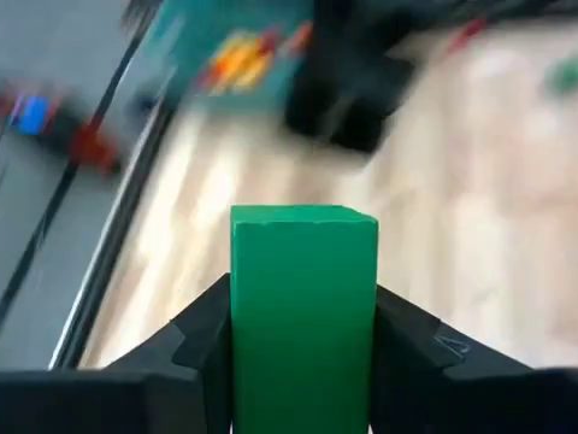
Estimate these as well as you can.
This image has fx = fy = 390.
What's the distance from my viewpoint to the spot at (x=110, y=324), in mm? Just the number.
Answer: 466
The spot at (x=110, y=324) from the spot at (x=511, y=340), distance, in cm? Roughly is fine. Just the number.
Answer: 44
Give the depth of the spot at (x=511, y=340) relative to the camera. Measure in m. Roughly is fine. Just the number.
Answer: 0.39
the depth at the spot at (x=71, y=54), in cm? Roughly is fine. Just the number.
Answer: 228
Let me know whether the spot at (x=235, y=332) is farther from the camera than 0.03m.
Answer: yes
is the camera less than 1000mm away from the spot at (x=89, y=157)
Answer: no
